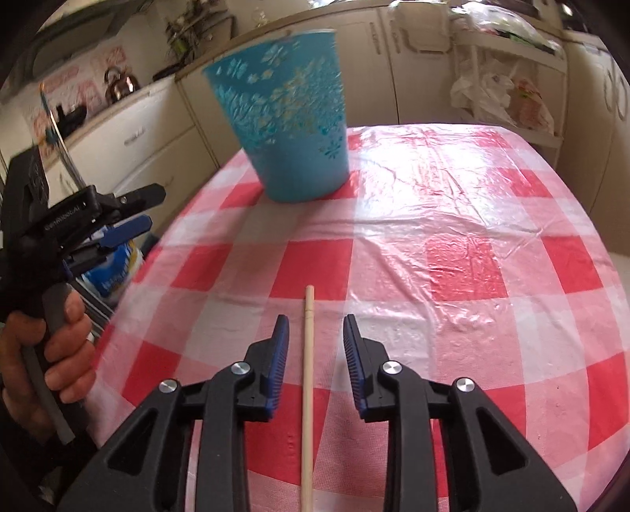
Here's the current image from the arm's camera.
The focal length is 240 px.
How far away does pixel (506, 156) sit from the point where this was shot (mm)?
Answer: 217 mm
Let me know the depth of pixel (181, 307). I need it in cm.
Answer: 18.4 cm
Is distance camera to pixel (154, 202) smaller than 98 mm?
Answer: No
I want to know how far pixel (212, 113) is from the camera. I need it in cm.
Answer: 108.6 cm
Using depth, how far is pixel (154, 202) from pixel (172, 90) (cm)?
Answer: 138.8 cm
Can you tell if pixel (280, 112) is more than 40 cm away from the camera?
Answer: No
